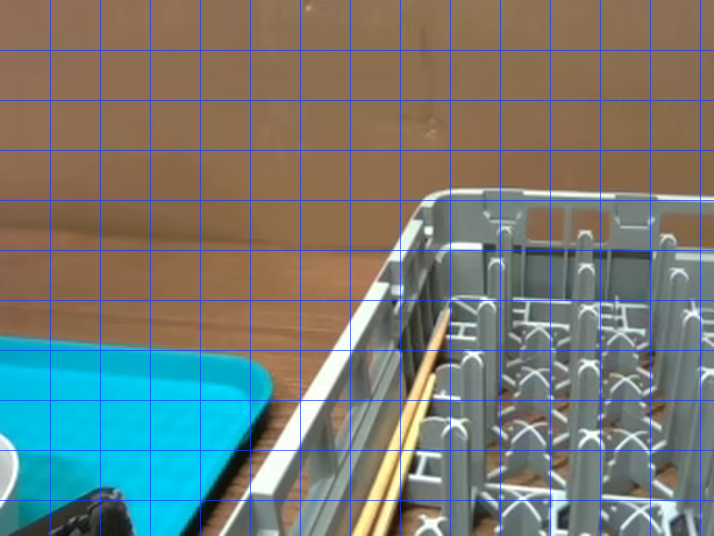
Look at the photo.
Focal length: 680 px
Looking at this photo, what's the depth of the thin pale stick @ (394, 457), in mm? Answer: 350 mm
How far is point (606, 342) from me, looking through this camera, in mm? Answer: 437 mm
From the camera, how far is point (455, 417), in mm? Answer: 402 mm
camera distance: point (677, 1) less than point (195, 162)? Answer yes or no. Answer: yes
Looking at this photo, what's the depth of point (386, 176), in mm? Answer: 634 mm
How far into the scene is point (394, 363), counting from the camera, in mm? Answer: 375 mm
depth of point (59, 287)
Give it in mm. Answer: 654 mm
